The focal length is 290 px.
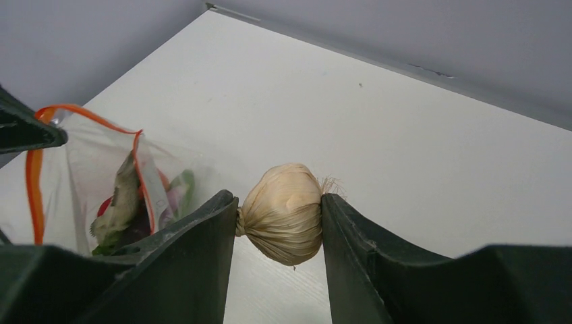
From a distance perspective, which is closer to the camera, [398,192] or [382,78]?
[398,192]

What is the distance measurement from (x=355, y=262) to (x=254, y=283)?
37.8cm

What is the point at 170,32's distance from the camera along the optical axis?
2.689ft

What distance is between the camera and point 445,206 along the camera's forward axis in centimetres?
45.1

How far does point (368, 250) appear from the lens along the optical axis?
0.07 metres

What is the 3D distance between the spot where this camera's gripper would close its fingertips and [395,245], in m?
0.08

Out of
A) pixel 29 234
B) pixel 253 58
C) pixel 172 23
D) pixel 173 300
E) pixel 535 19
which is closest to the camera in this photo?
pixel 173 300

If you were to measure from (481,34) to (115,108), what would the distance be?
0.76 meters

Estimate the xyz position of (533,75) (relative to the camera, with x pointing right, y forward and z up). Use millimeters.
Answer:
(446, 513, 153)

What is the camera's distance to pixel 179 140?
58.7 cm

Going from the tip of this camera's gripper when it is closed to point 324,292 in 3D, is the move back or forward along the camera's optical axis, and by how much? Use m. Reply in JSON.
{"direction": "forward", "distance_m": 0.255}

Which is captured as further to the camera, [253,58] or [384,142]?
[253,58]

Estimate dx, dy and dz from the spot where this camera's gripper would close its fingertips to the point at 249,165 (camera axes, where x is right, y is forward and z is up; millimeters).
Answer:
(-61, 386, 10)

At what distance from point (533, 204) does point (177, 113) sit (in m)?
0.66

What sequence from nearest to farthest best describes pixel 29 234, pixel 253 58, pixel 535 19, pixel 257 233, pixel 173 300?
pixel 173 300, pixel 257 233, pixel 535 19, pixel 29 234, pixel 253 58

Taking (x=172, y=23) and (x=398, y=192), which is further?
(x=172, y=23)

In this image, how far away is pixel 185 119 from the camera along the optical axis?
0.62 metres

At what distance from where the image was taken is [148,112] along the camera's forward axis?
2.100 feet

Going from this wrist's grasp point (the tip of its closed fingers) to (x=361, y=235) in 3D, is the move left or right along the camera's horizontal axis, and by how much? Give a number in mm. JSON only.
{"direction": "right", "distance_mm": 25}

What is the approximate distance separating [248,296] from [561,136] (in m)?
0.58

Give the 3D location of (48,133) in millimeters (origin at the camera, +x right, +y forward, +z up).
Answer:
(-219, 268, 26)

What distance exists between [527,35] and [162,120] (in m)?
0.69

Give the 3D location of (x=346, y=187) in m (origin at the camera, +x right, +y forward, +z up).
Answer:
(0.105, 0.489, -0.045)

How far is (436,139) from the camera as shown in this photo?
0.52 m

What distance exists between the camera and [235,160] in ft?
1.78

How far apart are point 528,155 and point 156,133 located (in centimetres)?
68.7

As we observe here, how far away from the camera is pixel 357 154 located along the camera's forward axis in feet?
1.71
